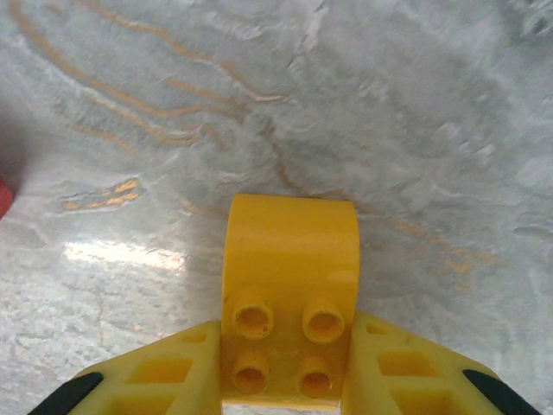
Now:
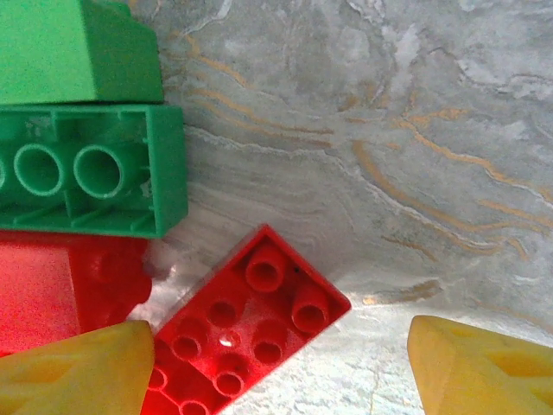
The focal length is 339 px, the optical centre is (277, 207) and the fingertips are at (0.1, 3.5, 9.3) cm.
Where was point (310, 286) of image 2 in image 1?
out of view
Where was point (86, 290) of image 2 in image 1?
out of view
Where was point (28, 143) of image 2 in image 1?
out of view
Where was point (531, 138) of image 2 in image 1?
[205, 5]
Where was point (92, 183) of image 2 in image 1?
out of view
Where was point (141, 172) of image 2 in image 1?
out of view
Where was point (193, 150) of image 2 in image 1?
out of view
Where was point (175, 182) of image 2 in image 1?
out of view
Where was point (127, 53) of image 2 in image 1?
out of view
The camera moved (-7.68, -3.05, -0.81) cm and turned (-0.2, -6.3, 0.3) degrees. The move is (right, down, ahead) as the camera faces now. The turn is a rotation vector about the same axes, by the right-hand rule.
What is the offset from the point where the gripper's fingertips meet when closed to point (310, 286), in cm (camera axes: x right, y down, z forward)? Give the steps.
Same point in image 1: out of view, so can't triangulate
Depth ≈ 9.0 cm
Right of the camera = (x - centre x) · depth / focal length = (310 - 277) · 9.0 / 339 = 0.9 cm
Down from the camera = (y - centre y) · depth / focal length = (286 - 207) · 9.0 / 339 = 2.1 cm
From the fingertips = (right, down, depth) - fingertips = (0.9, 2.1, 9.0) - (0.1, 3.5, 9.3) = (0.8, -1.4, -0.3) cm
If I closed now, would that point be between the fingertips? maybe
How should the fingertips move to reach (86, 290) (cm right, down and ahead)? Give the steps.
Same point in image 1: out of view, so can't triangulate
Depth ≈ 8.4 cm
Right of the camera = (x - centre x) · depth / focal length = (86 - 277) · 8.4 / 339 = -4.7 cm
Down from the camera = (y - centre y) · depth / focal length = (290 - 207) · 8.4 / 339 = 2.1 cm
From the fingertips = (right, down, depth) - fingertips = (-4.7, 2.1, 8.4) - (0.1, 3.5, 9.3) = (-4.8, -1.4, -0.9) cm
If I closed now, would that point be between the fingertips? no
